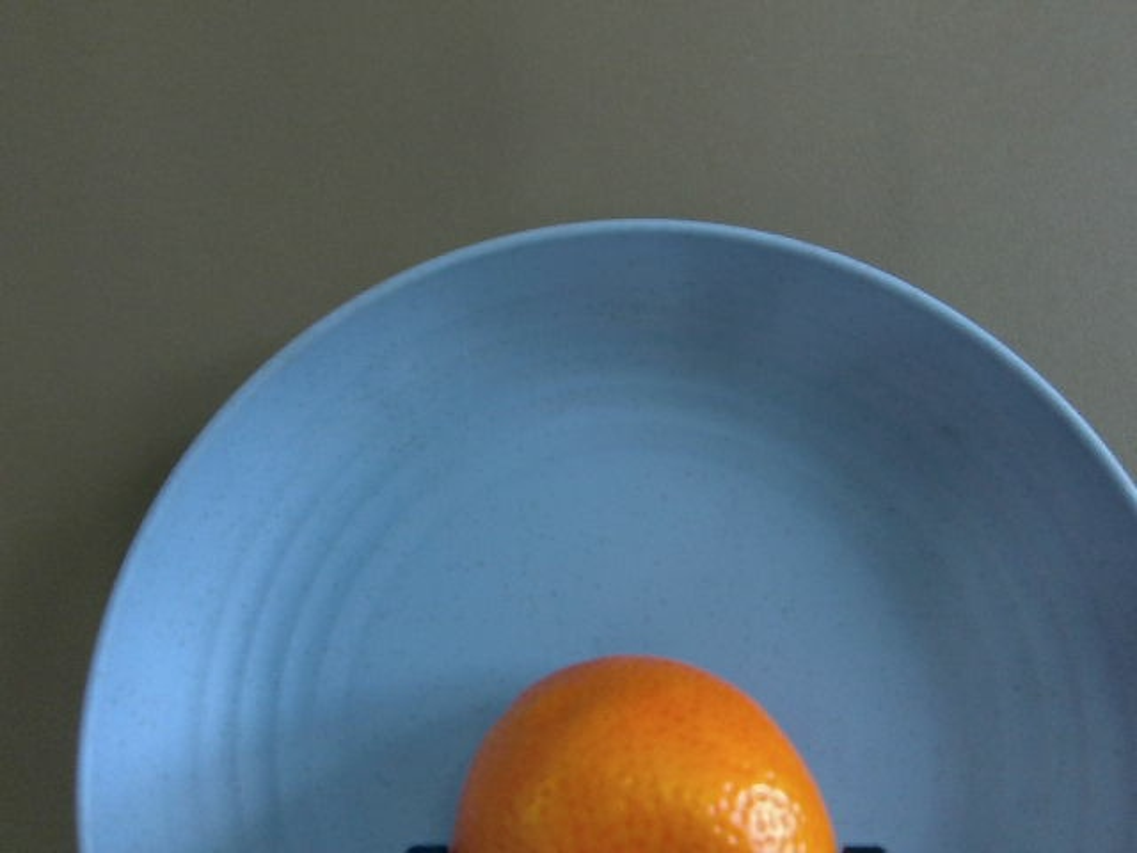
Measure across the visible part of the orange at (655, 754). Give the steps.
True size ≈ 5.4 cm
Opposite edges: (477, 754), (798, 754)
Apparent size = 798 - 477 = 321 px
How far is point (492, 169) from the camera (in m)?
0.204
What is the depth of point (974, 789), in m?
0.176
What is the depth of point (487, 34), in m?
0.206
